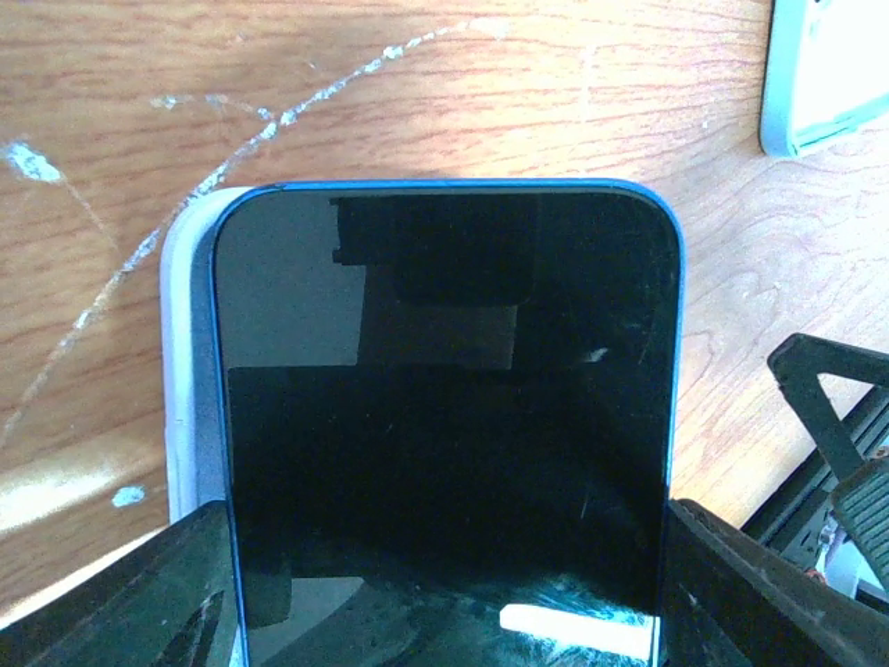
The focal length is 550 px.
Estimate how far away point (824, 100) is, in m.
0.224
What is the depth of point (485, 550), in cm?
8.8
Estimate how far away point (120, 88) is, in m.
0.079
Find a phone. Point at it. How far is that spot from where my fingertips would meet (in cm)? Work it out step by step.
Where the fingertips would meet: at (447, 534), depth ≈ 9.5 cm
Phone: at (421, 371), depth ≈ 8.3 cm
Ahead = object depth - fingertip depth = 8.3 - 9.5 = -1.2 cm
Right of the fingertips ≈ -0.4 cm
Down from the fingertips ≈ -2.9 cm
Straight-line distance = √(ahead² + right² + down²) = √((-1.2)² + (-0.4)² + (-2.9)²) = 3.2 cm
